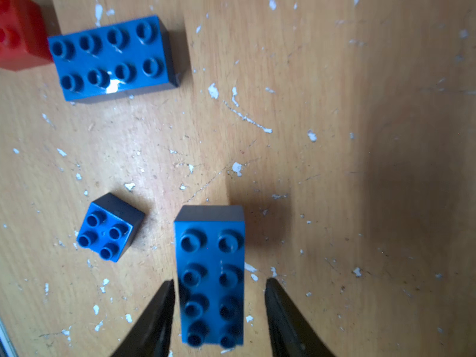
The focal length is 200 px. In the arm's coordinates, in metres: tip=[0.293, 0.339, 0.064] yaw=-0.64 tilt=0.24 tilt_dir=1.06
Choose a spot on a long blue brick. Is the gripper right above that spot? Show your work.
Long blue brick: pixel (209, 247)
Where the gripper would land: (215, 291)
Gap right in the picture ≈ -0.003 m
Gap up in the picture ≈ 0.023 m
Picture right, in the arm's axes = (cos(yaw), sin(yaw)) = (cos(-0.64), sin(-0.64)) = (0.802, -0.597)
Picture up, in the arm's axes = (-sin(yaw), cos(yaw)) = (0.597, 0.802)
Move = gap right × picture right + gap up × picture up = -0.003 × (0.802, -0.597) + 0.023 × (0.597, 0.802) = (0.011, 0.020) m
New position = tip + move = (0.293, 0.339) + (0.011, 0.020) = (0.304, 0.359) m
Length of the move = √(0.011² + 0.020²) = 0.023 m
Lined up (within 0.02 m)? 0.023 ≥ 0.02, so no
